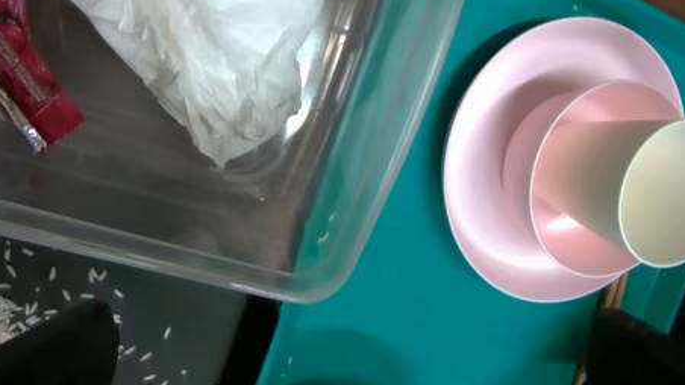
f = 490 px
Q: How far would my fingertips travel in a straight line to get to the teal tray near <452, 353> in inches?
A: 10.8 inches in a straight line.
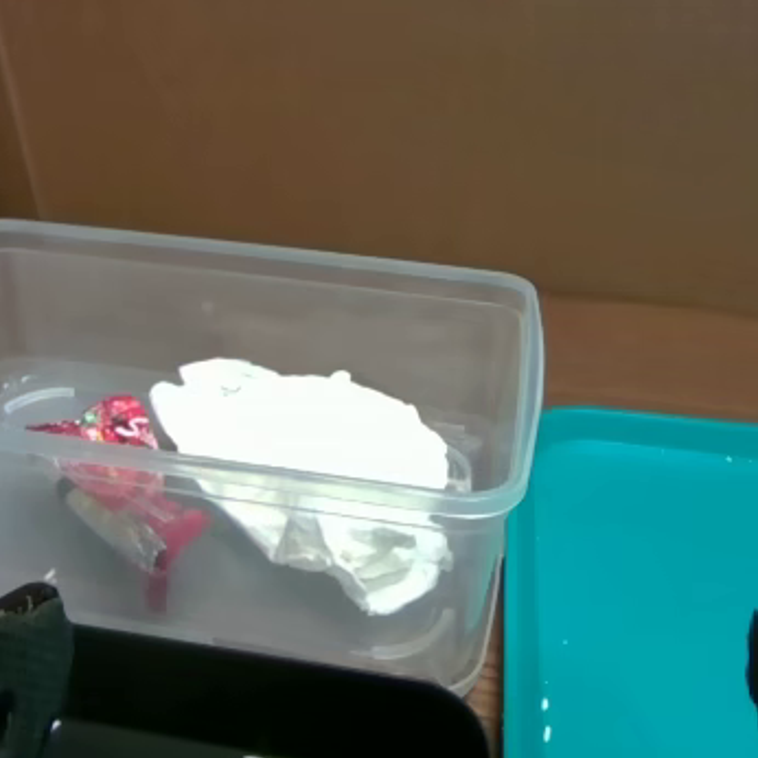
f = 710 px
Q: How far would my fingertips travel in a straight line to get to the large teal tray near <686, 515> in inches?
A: 12.1 inches in a straight line.
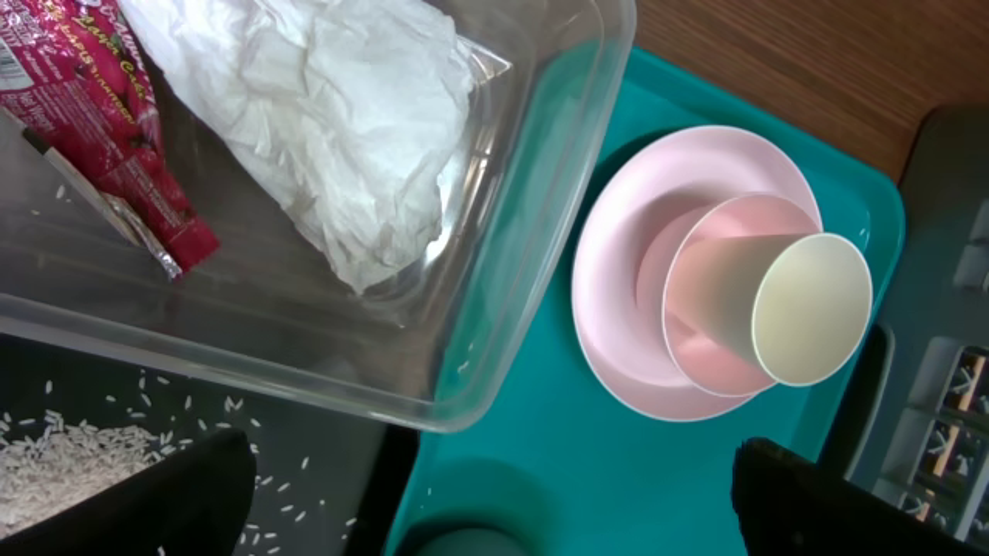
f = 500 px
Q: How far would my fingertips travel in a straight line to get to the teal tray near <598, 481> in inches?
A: 10.8 inches in a straight line.
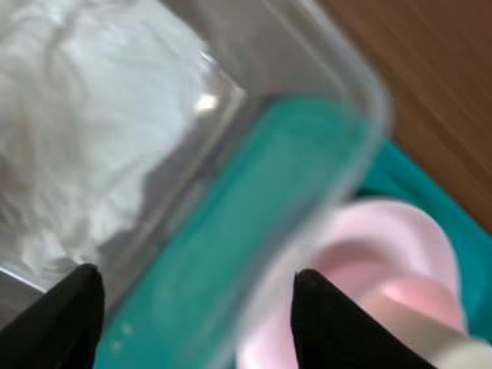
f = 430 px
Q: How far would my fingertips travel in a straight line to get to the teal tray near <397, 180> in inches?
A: 10.2 inches in a straight line.
